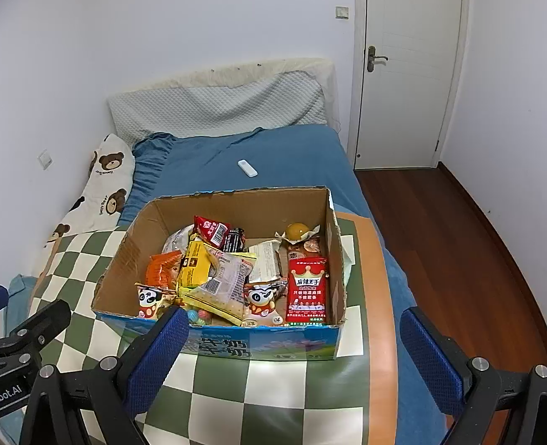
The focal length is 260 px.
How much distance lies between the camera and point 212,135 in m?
1.497

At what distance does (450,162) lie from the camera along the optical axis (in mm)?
1615

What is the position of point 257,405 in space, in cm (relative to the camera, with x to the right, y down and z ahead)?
(-2.3, 22.4, 25.9)

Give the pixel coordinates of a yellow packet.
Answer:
(197, 266)

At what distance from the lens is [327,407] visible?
0.806 ft

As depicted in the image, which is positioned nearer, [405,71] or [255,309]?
[255,309]

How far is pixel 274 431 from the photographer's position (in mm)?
235

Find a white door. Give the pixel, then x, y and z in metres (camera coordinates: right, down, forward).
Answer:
(408, 59), at (0.808, -1.020, 1.202)

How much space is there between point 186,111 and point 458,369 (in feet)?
5.418

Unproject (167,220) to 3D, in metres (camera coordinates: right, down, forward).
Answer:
(-0.202, -0.005, 0.464)

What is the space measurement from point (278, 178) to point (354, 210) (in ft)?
1.238

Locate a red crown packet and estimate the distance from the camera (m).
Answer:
[308, 289], 0.369 m

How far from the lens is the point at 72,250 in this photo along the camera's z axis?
0.489 metres

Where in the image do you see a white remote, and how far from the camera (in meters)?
(247, 168), 1.252 meters

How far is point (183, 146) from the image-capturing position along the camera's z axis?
1.426 metres

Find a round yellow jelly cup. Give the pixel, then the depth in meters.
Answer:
(298, 229), 0.441 meters

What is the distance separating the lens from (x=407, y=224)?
1.408m

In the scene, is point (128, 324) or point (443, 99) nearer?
point (128, 324)

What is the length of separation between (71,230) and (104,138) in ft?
2.276

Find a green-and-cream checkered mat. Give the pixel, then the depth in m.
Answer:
(279,418), 0.245 m

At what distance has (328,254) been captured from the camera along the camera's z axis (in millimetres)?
402

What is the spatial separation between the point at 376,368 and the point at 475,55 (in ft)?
6.001

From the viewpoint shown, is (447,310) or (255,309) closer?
(255,309)
